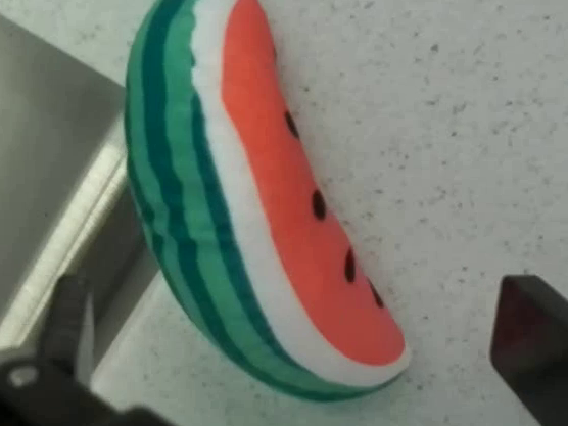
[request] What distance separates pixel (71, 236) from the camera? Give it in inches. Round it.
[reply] approximately 15in
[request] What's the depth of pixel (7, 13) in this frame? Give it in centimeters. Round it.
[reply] approximately 21cm
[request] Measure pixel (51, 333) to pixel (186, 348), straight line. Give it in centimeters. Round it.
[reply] approximately 13cm
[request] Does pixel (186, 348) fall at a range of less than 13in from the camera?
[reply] yes
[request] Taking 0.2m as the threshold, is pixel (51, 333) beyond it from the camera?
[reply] no
